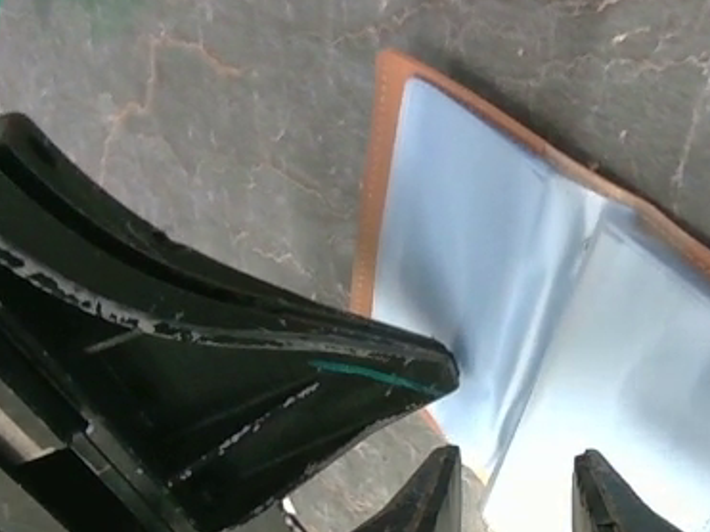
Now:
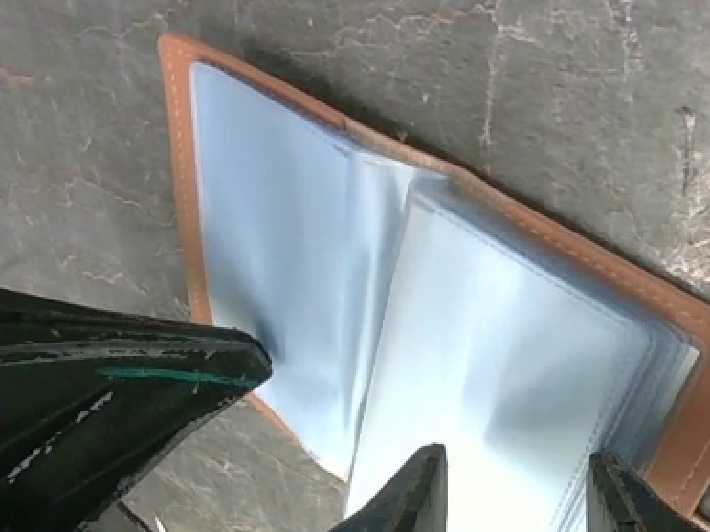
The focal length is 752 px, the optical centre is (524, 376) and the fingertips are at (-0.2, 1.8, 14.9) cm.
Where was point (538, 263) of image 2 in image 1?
out of view
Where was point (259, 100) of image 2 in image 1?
[465, 118]
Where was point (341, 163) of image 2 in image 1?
[535, 186]
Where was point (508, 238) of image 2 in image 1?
[688, 276]
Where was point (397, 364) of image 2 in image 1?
[557, 381]
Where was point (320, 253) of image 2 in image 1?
[497, 267]
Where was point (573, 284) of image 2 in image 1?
out of view
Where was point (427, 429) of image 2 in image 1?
[575, 443]
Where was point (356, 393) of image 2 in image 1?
[507, 398]
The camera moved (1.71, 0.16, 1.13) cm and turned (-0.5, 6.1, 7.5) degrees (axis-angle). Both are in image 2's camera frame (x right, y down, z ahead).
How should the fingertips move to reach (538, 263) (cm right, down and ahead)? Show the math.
Same point in image 1: out of view, so can't triangulate
Depth: about 13.7 cm
Right of the camera = (x - centre x) * depth / focal length = (538 - 524) * 13.7 / 752 = 0.3 cm
Down from the camera = (y - centre y) * depth / focal length = (263 - 376) * 13.7 / 752 = -2.1 cm
Offset = (right, down, depth) - fingertips = (0.3, -2.1, 13.7) - (-0.2, 1.8, 14.9) = (0.5, -3.9, -1.2) cm
Between the fingers? no
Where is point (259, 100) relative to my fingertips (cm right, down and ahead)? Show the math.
Same point in image 1: (465, 118)
Lens distortion: small
Without the rotation = (465, 118) rotated by (0.5, -6.1, -7.5) degrees = (349, 122)
Shift in x = 349 - 259 = 90 px
Pixels from centre = 349 - 524 = -175 px
Depth = (focal length * move right - pixels from centre * move ahead) / shift = (752 * 1.71 - (-175) * 1.13) / 90 = (1285.92 - (-197.75)) / 90 = 1483.67 / 90 = 16.5 cm
Right of the camera = (x - centre x) * depth / focal length = (259 - 524) * 16.5 / 752 = -5.8 cm
Down from the camera = (y - centre y) * depth / focal length = (100 - 376) * 16.5 / 752 = -6.1 cm
Offset = (right, down, depth) - fingertips = (-5.8, -6.1, 16.5) - (-0.2, 1.8, 14.9) = (-5.6, -7.9, 1.6) cm
Between the fingers? no
